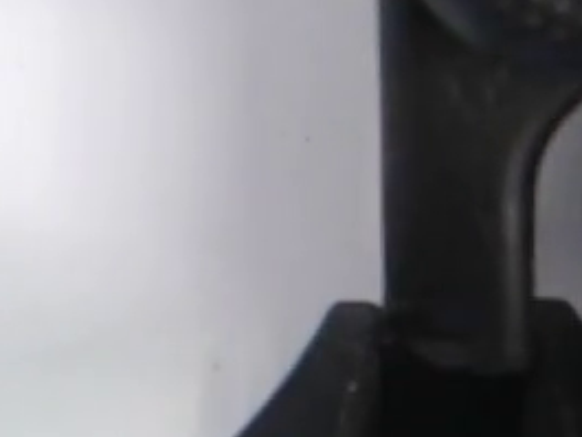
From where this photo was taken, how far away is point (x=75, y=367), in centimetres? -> about 15.4 centimetres
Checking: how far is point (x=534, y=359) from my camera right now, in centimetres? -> about 10.1 centimetres
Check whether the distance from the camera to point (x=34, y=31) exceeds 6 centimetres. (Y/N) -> Y
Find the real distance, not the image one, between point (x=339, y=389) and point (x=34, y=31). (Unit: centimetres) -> about 6.6 centimetres
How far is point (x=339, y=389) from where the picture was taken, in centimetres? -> about 9.6 centimetres
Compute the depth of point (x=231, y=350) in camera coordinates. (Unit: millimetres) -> about 150 millimetres
